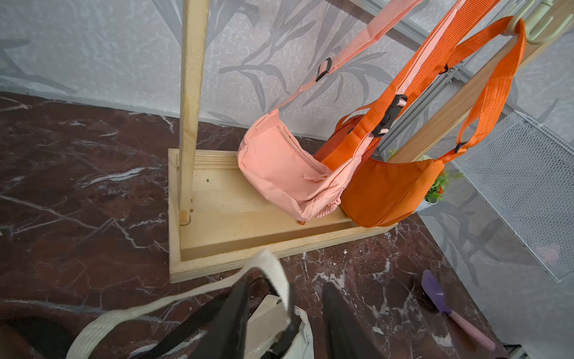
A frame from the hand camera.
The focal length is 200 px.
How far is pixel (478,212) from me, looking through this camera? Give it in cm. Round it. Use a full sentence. Pixel (478,212) sits 65 cm from the camera.
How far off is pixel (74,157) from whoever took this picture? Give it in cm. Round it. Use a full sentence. The estimated depth of pixel (74,157) from the camera is 38 cm.
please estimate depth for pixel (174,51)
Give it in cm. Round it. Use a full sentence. The camera is separated from pixel (174,51) by 46 cm.
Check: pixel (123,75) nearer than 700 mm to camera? Yes
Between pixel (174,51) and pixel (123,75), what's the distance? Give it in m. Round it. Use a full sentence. Pixel (123,75) lies at a distance from pixel (174,51) of about 0.13 m.
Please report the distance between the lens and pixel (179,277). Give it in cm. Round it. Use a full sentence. From the viewpoint of this photo, pixel (179,277) is 32 cm away.
